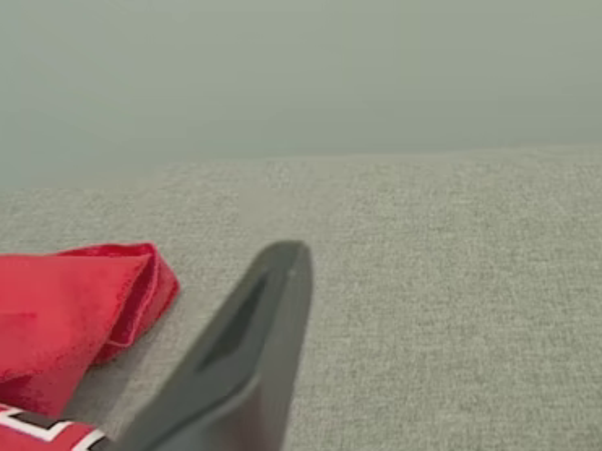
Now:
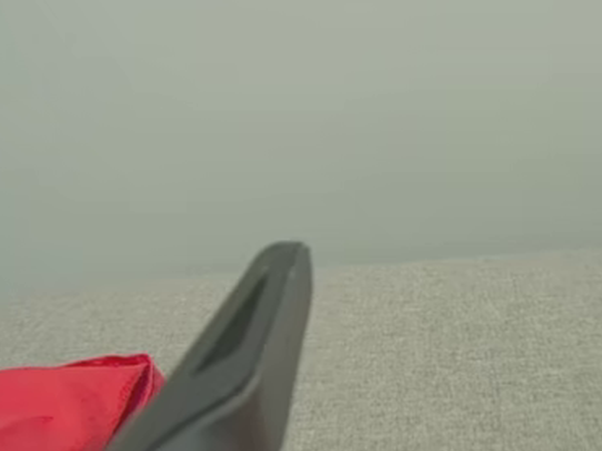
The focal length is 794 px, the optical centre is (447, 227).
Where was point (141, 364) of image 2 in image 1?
[146, 255]
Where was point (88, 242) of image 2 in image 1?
[98, 127]
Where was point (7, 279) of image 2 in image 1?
[13, 166]
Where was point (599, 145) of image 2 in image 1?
out of view
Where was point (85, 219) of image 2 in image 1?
[94, 102]
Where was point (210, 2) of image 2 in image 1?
out of view
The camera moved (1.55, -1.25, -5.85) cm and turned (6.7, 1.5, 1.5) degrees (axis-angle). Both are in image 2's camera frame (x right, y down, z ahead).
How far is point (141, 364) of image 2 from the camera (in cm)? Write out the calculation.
Same point in image 1: (146, 255)
Lens distortion: small
Corrected for the turn = (146, 255) rotated by (-6.7, -1.5, -1.5) degrees = (120, 358)
Shift in x = 120 - 141 = -21 px
Pixels from centre = 120 - 447 = -327 px
Depth = (focal length * move right - pixels from centre * move ahead) / shift = (794 * 1.55 - (-327) * (-5.85)) / (-21) = (1230.7 - 1912.95) / (-21) = -682.25 / (-21) = 32.5 cm
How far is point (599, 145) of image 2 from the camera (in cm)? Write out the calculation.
Same point in image 1: out of view, so can't triangulate
Estimated depth ~ 72.0 cm
